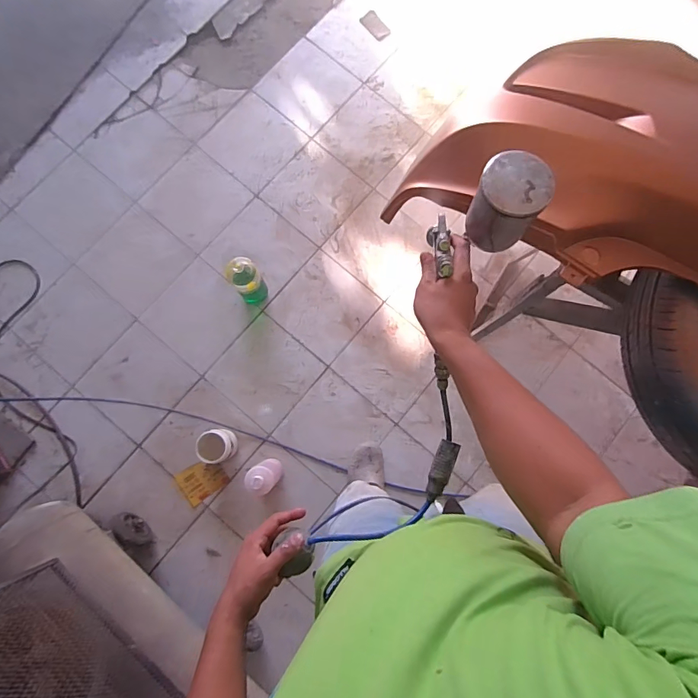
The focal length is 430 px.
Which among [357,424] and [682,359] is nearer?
[682,359]

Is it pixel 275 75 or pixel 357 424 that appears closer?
pixel 357 424

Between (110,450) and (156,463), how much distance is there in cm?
16.1

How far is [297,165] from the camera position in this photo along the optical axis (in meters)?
1.68

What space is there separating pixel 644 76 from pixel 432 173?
44.1 cm

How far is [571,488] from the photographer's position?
1.249 ft

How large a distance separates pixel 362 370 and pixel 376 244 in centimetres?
47.5

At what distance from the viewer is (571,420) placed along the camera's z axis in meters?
1.61

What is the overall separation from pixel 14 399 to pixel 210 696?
4.730 feet

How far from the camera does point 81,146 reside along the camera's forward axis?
168.1cm

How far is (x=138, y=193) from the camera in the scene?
1630 mm

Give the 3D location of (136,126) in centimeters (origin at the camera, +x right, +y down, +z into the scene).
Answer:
(-83.8, -87.4, 172.3)

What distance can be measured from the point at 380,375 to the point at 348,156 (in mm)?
874

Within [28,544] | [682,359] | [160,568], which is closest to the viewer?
[682,359]

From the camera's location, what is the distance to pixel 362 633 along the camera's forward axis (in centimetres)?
31.0

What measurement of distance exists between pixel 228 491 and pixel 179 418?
0.995ft

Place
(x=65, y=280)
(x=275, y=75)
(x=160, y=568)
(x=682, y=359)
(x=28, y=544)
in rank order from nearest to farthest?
(x=682, y=359) < (x=28, y=544) < (x=160, y=568) < (x=65, y=280) < (x=275, y=75)

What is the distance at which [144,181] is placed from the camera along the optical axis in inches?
64.79

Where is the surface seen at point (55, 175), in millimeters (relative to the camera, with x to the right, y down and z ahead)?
(-1096, -646, 1637)

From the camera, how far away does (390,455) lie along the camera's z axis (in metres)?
1.47

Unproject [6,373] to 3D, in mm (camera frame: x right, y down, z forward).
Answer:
(-1189, 85, 1517)

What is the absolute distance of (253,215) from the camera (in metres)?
1.64

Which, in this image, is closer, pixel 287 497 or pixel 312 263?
pixel 287 497
